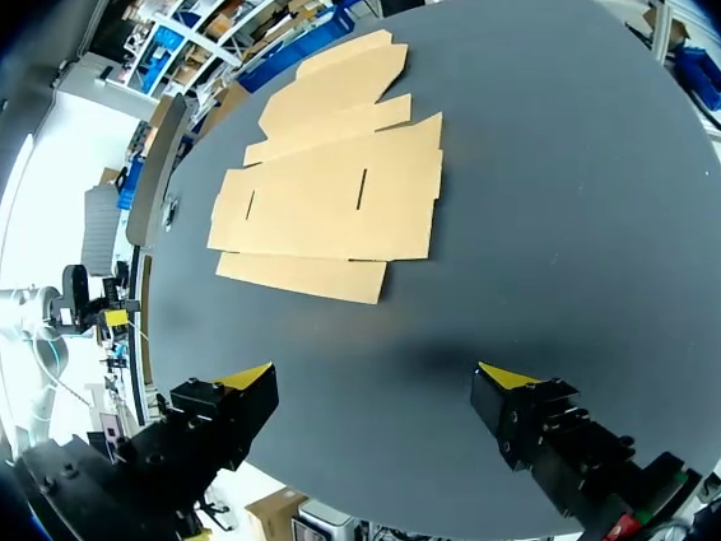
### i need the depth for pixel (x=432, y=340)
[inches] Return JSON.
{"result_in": 7.8}

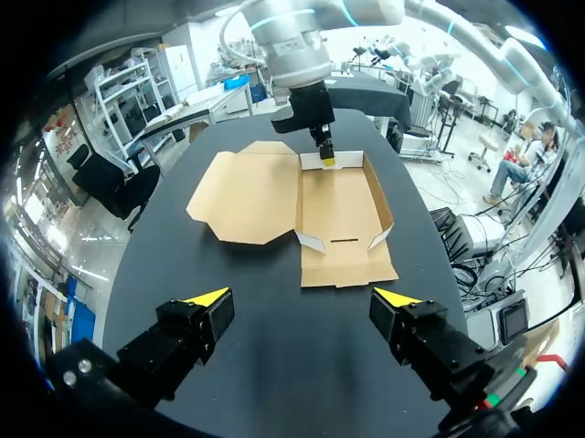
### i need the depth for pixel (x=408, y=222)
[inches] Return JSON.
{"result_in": 12.5}

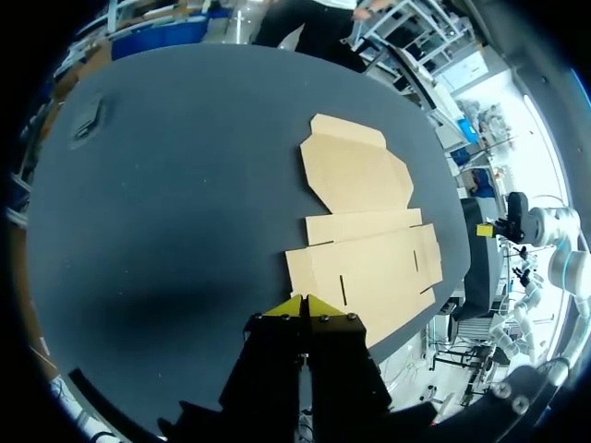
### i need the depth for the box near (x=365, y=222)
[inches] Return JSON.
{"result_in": 11.8}

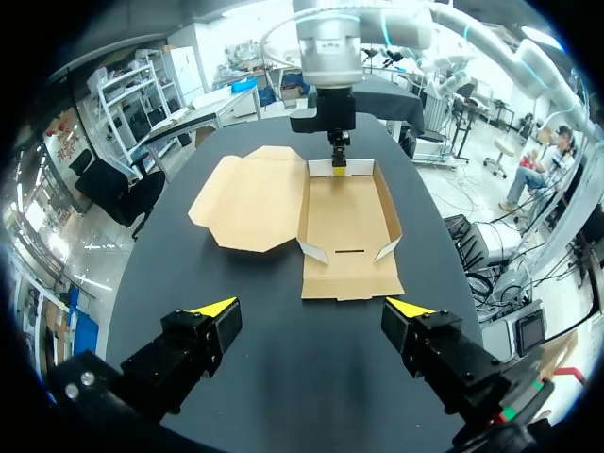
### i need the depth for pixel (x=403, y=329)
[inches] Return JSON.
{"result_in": 3.2}

